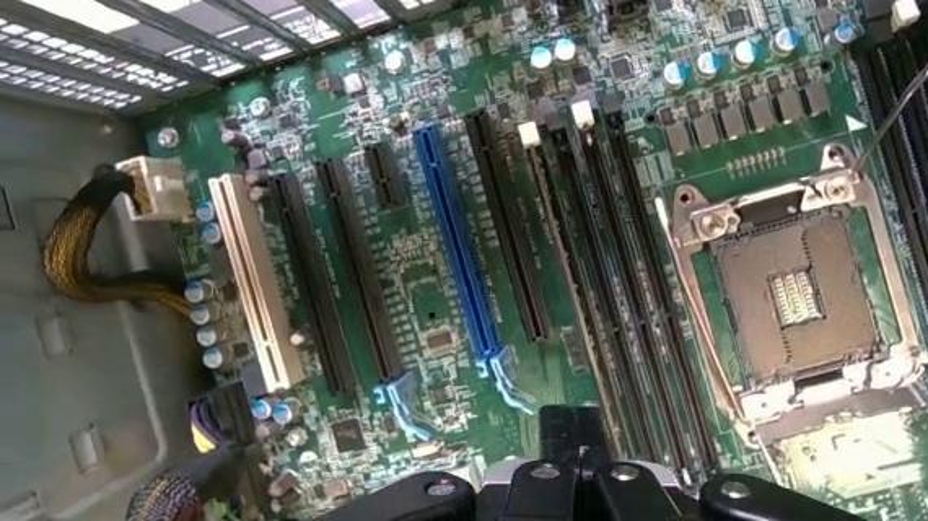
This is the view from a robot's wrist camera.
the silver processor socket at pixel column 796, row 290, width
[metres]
0.07 m.
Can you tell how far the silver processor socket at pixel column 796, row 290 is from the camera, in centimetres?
24 cm.
